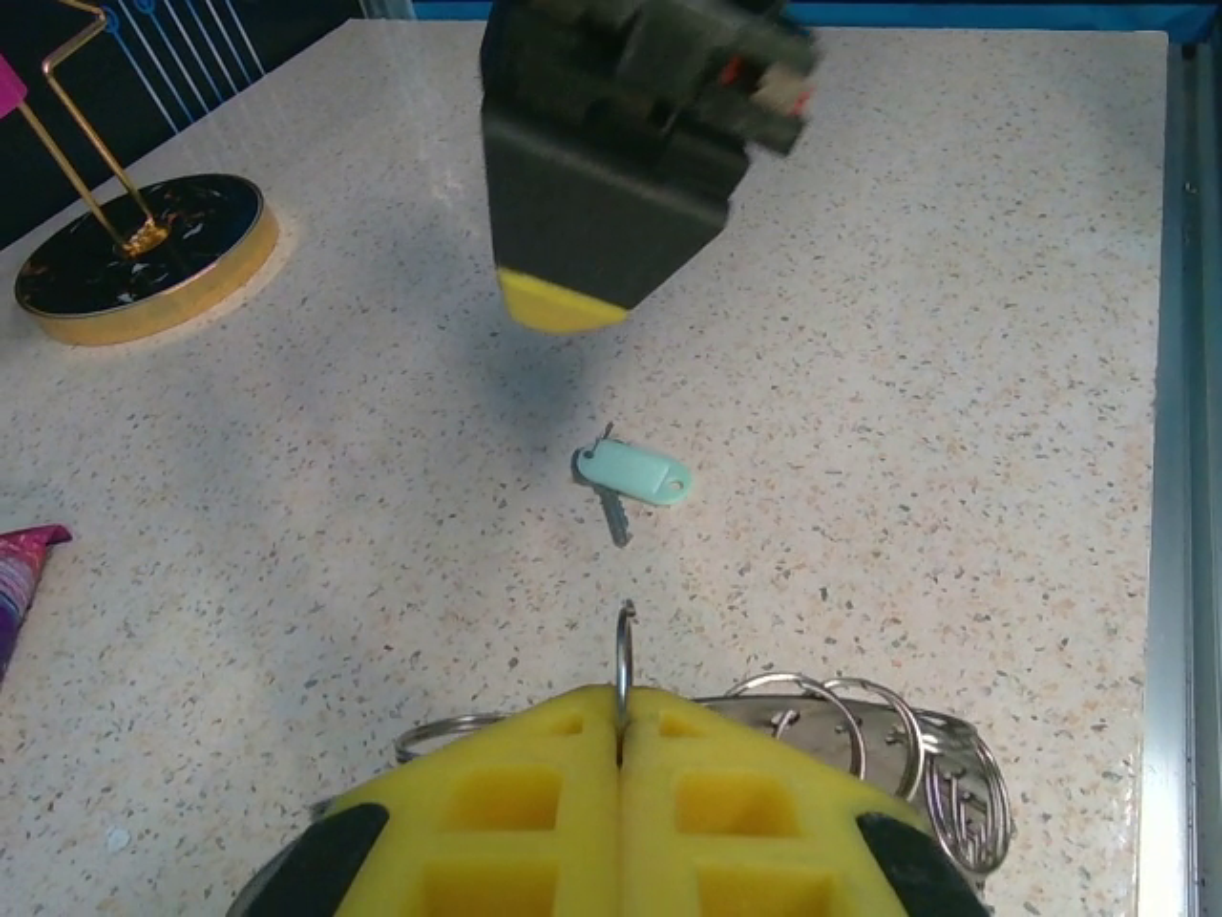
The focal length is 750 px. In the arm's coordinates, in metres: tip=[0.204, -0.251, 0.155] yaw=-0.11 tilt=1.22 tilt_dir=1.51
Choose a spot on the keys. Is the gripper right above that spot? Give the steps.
Keys: at (636, 474)
Spot straight below the gripper: below the image
Gap right in the image ≈ -0.014 m
Gap up in the image ≈ 0.160 m
Image right, in the arm's axes = (cos(yaw), sin(yaw)) = (cos(-0.11), sin(-0.11)) = (0.994, -0.110)
Image up, in the arm's axes = (-sin(yaw), cos(yaw)) = (0.110, 0.994)
Move = gap right · image right + gap up · image up = -0.014 · (0.994, -0.110) + 0.160 · (0.110, 0.994) = (0.004, 0.161) m
New position = tip + move = (0.204, -0.251) + (0.004, 0.161) = (0.208, -0.090) m
Length of the move = √(0.004² + 0.161²) = 0.161 m
Lined up (within 0.02 m)? 0.161 ≥ 0.02, so no
